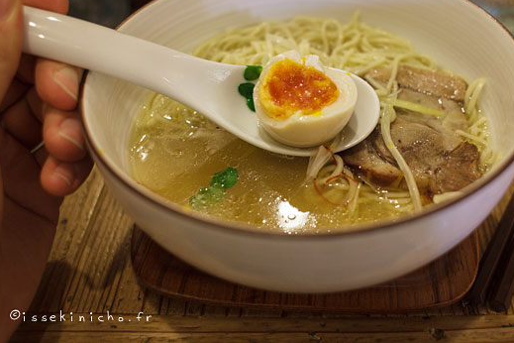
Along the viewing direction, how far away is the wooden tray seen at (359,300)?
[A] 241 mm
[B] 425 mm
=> A
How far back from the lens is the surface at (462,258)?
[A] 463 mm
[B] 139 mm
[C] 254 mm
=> C
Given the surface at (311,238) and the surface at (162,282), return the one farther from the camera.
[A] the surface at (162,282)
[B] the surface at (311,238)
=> A
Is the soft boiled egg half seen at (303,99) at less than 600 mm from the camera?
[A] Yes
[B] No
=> A
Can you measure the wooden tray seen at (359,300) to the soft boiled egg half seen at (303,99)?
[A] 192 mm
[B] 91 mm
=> B
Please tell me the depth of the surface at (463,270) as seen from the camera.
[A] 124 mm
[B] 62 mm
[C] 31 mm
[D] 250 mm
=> D
